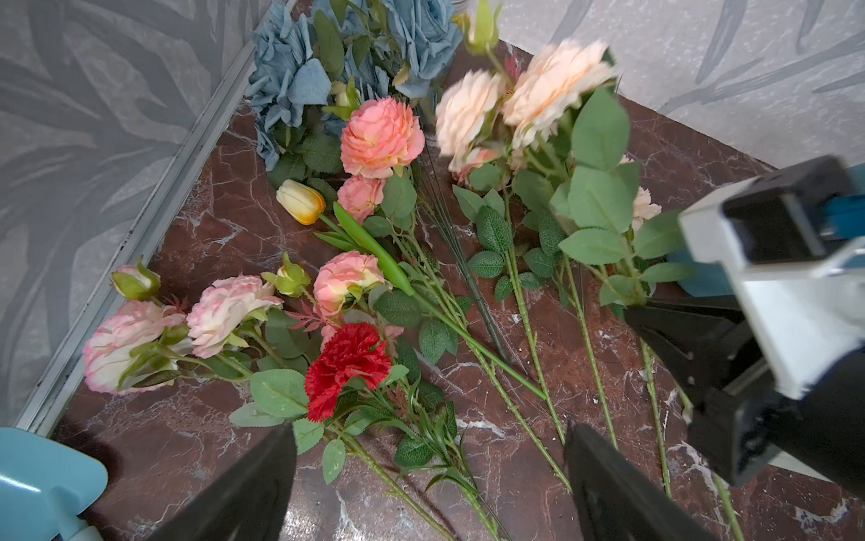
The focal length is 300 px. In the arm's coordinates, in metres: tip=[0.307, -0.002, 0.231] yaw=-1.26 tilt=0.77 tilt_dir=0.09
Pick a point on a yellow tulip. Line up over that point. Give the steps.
Yellow tulip: at (302, 201)
Spot straight below the gripper: (389, 389)
Error right in the picture ≈ -0.087 m
Error up in the picture ≈ 0.159 m
Picture right, in the arm's axes = (cos(yaw), sin(yaw)) = (cos(-1.26), sin(-1.26)) = (0.306, -0.952)
Picture up, in the arm's axes = (-sin(yaw), cos(yaw)) = (0.952, 0.306)
Move = error right * picture right + error up * picture up = -0.087 * (0.306, -0.952) + 0.159 * (0.952, 0.306) = (0.125, 0.131) m
Target = tip + move = (0.307, -0.002) + (0.125, 0.131) = (0.432, 0.129) m
Distance to move = sqrt(0.125^2 + 0.131^2) = 0.181 m
Already lined up (within 0.02 m)? 0.181 >= 0.02, so no
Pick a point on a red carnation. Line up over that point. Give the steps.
Red carnation: at (349, 365)
Spot straight below the gripper: (389, 389)
Error right in the picture ≈ -0.032 m
Error up in the picture ≈ 0.020 m
Picture right, in the arm's axes = (cos(yaw), sin(yaw)) = (cos(-1.26), sin(-1.26)) = (0.306, -0.952)
Picture up, in the arm's axes = (-sin(yaw), cos(yaw)) = (0.952, 0.306)
Move = error right * picture right + error up * picture up = -0.032 * (0.306, -0.952) + 0.020 * (0.952, 0.306) = (0.009, 0.037) m
Target = tip + move = (0.307, -0.002) + (0.009, 0.037) = (0.316, 0.035) m
Distance to move = sqrt(0.009^2 + 0.037^2) = 0.038 m
Already lined up (within 0.02 m)? 0.038 >= 0.02, so no
